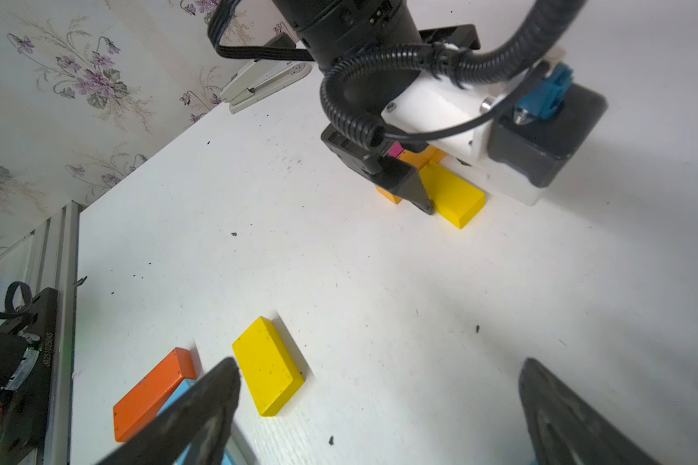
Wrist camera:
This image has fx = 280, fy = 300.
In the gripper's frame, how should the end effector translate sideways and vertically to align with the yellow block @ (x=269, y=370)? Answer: Move 3.0 inches left and 3.7 inches down.
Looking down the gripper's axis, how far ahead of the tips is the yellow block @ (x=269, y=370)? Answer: 2.7 inches along the approach axis.
